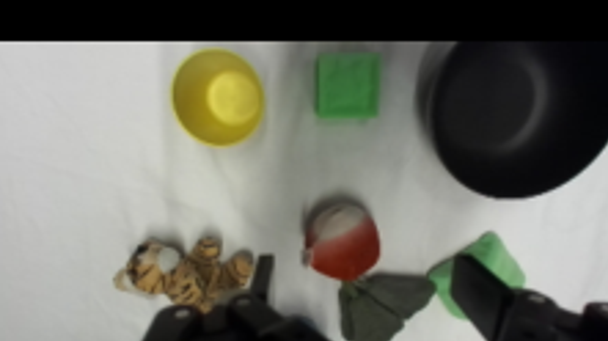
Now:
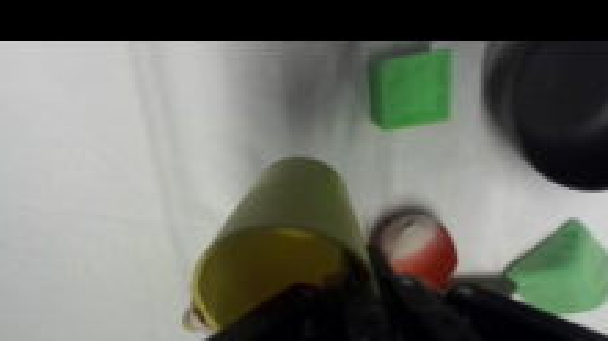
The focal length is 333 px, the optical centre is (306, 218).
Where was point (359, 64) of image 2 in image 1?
[308, 60]
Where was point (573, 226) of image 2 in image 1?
[489, 238]
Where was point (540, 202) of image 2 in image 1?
[462, 210]
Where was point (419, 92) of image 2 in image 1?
[352, 87]
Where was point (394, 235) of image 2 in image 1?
[323, 219]
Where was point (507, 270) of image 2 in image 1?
[430, 273]
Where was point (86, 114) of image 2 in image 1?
[49, 67]
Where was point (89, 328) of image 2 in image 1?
[20, 282]
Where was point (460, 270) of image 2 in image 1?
[385, 266]
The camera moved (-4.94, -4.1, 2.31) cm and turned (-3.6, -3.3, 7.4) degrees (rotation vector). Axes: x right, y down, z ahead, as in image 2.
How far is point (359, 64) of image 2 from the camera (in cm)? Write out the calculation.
Match in image 1: (308, 60)
Lens distortion: small
Without the rotation = (308, 60) rotated by (3.6, 3.3, -7.4) degrees = (305, 33)
Disparity in x = 305 - 359 = -54 px
Pixels from centre = 305 - 306 = -1 px
Depth = (focal length · move right - pixels from centre · move ahead) / disparity = (333 · (-4.94) - (-1) · 2.31) / (-54) = (-1645.02 - (-2.31)) / (-54) = -1642.71 / (-54) = 30.4 cm
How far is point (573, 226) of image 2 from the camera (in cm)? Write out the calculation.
Match in image 1: (489, 238)
Lens distortion: small
Without the rotation = (489, 238) rotated by (3.6, 3.3, -7.4) degrees = (515, 192)
Disparity in x = 515 - 573 = -58 px
Pixels from centre = 515 - 306 = 209 px
Depth = (focal length · move right - pixels from centre · move ahead) / disparity = (333 · (-4.94) - 209 · 2.31) / (-58) = (-1645.02 - 482.79) / (-58) = -2127.81 / (-58) = 36.7 cm
